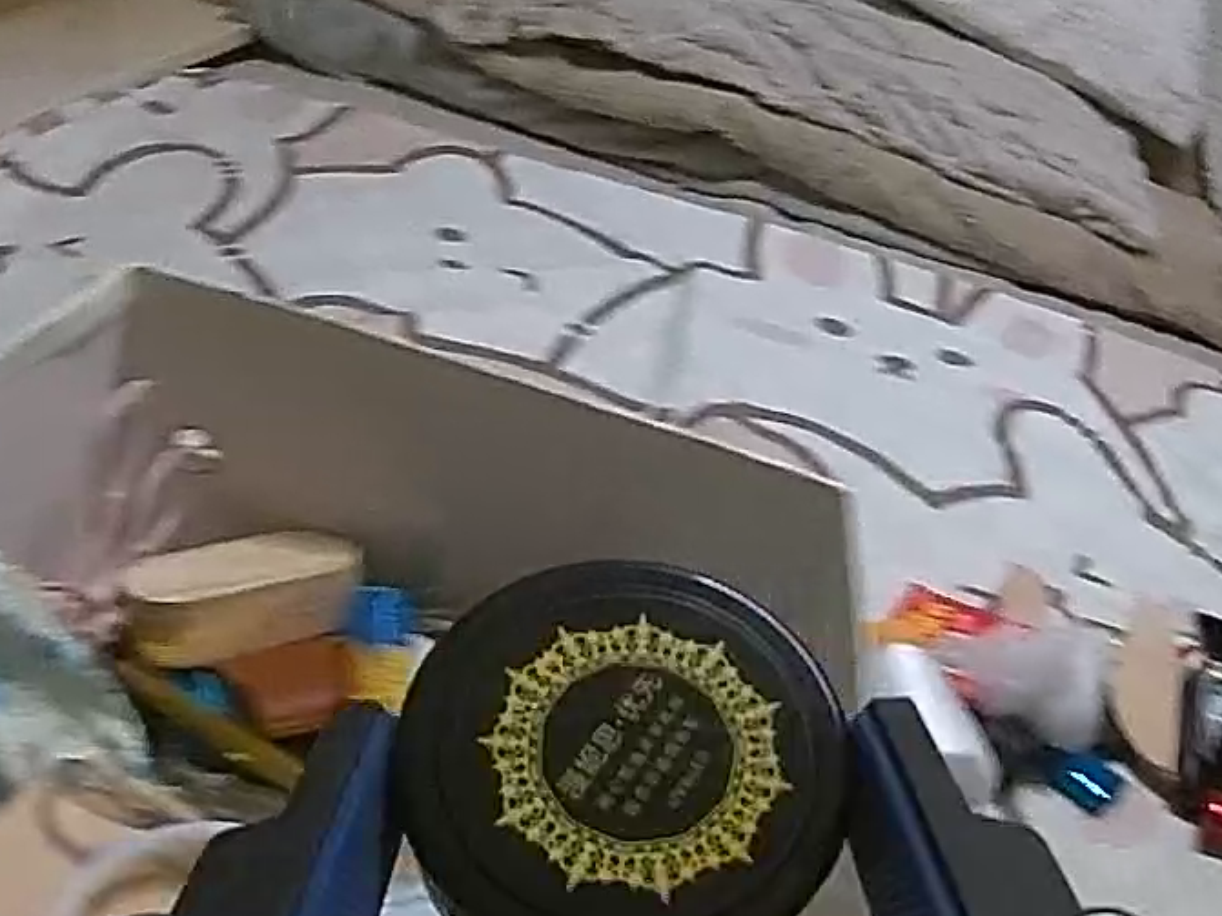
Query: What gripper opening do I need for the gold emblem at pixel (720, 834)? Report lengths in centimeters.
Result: approx. 2.9 centimeters
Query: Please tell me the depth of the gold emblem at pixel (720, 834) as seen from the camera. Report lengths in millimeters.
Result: approx. 106 millimeters
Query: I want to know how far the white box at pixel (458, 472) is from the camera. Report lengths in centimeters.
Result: approx. 37.9 centimeters
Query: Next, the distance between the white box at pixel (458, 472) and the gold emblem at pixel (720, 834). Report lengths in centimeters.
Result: approx. 28.2 centimeters
